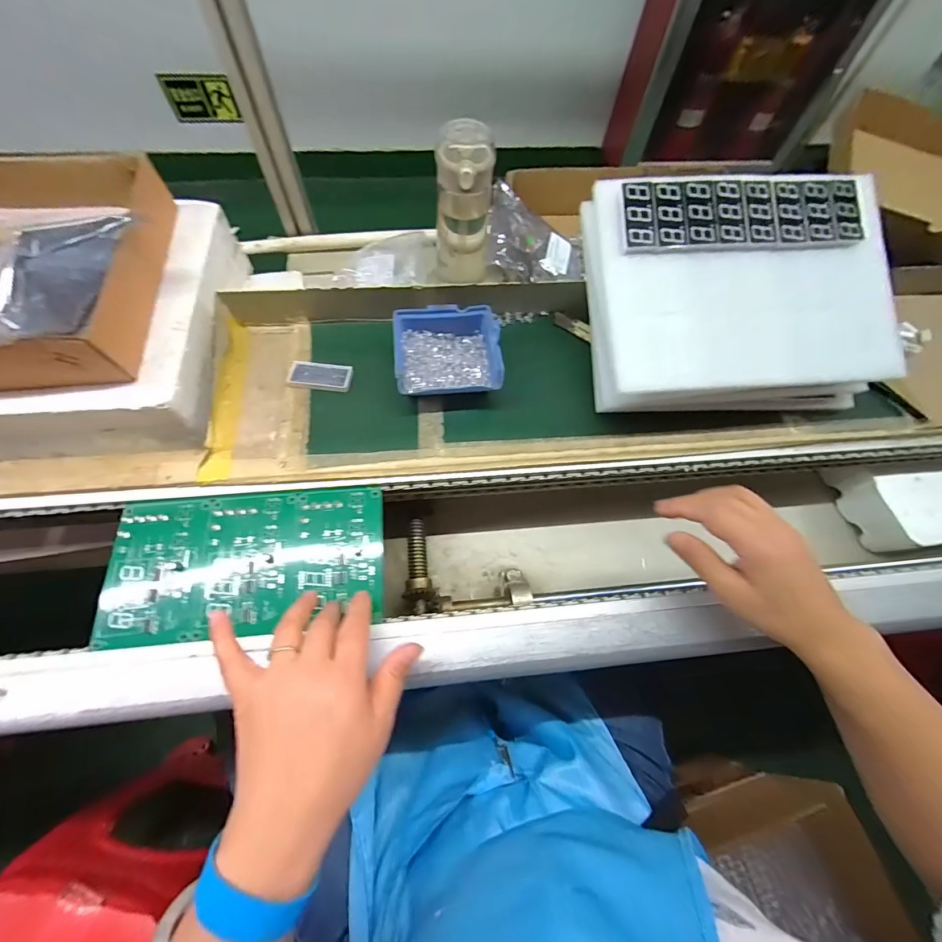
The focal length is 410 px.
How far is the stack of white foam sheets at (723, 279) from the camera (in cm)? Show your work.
Edges: (587, 295), (894, 295)
Actual size ≈ 29.5 cm
Size in the image = 894 − 587 = 307 px
Depth = focal length × actual size ÷ size in the image = 410 × 29.5 ÷ 307 = 39.4 cm
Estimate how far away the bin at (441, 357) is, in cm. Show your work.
Edges: (394, 351), (502, 351)
Actual size ≈ 11.0 cm
Size in the image = 502 − 394 = 108 px
Depth = focal length × actual size ÷ size in the image = 410 × 11.0 ÷ 108 = 41.8 cm
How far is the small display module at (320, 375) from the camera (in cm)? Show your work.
Edges: (289, 373), (351, 380)
Actual size ≈ 6.5 cm
Size in the image = √((351 − 289)² + (380 − 373)²) = 62 px
Depth = focal length × actual size ÷ size in the image = 410 × 6.5 ÷ 62 = 43.0 cm
